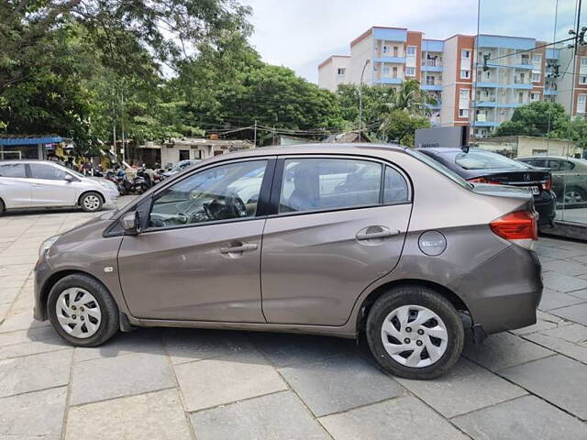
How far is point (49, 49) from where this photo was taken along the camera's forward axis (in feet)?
41.5

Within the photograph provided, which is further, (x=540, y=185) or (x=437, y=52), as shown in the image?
(x=437, y=52)

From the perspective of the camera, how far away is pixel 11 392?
312 cm

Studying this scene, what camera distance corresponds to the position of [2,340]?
4031 millimetres

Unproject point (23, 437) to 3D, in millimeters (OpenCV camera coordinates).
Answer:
(-1478, 1192, 2625)

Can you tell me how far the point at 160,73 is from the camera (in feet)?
48.8

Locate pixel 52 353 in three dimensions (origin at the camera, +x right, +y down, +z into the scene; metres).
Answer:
(-1.87, 1.04, 3.72)

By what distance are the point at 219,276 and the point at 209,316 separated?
1.10 ft

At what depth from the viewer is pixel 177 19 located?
44.3ft

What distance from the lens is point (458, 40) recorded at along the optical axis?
59250mm

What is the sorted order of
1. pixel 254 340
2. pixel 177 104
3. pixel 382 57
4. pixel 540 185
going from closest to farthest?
1. pixel 254 340
2. pixel 540 185
3. pixel 177 104
4. pixel 382 57

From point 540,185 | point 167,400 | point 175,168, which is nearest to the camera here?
point 167,400

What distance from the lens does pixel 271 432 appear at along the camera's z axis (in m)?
2.63

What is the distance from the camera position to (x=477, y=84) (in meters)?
13.5

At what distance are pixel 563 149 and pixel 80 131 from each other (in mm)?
18143

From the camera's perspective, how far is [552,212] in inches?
278

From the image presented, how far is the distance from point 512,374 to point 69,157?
23052mm

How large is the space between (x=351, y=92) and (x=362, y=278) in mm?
54895

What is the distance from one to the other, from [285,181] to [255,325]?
1.05 meters

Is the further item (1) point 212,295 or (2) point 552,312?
(2) point 552,312

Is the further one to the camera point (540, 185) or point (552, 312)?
point (540, 185)

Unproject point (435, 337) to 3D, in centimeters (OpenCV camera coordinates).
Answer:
(91, 76, 308)

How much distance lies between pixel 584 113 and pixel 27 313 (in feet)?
30.4
